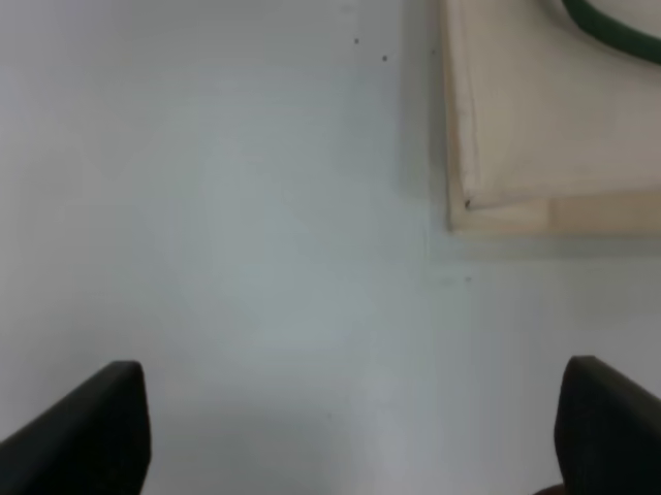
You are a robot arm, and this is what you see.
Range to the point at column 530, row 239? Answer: 0.389 m.
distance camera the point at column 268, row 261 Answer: 0.393 m.
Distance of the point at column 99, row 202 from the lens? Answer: 0.404 m.
